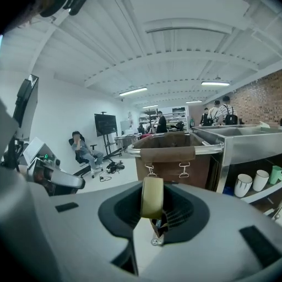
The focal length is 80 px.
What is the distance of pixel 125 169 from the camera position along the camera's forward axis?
249.3cm

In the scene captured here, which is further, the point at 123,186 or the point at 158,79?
the point at 158,79

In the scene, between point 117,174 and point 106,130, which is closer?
point 117,174

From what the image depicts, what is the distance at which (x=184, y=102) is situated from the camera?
4.208 metres

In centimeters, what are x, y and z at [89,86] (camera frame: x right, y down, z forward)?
(-215.4, -214.1, 279.3)

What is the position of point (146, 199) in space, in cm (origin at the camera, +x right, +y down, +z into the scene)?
(0.4, 6.2, 7.7)

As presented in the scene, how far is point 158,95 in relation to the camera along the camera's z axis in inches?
170.24

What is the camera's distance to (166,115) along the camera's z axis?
179.62 inches

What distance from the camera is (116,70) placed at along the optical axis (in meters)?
2.151

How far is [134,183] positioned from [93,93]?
4.106m

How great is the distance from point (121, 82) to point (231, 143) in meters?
3.795

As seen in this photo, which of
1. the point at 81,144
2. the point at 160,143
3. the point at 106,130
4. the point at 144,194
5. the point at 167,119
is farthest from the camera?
the point at 167,119

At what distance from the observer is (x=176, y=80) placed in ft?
9.229

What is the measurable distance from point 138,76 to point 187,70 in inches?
70.65

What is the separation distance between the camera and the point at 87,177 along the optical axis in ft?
7.442

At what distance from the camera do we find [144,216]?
0.232ft

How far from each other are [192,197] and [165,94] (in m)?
5.126

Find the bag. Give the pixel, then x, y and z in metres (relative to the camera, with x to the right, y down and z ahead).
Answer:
(168, 157), at (0.076, 0.046, 0.218)
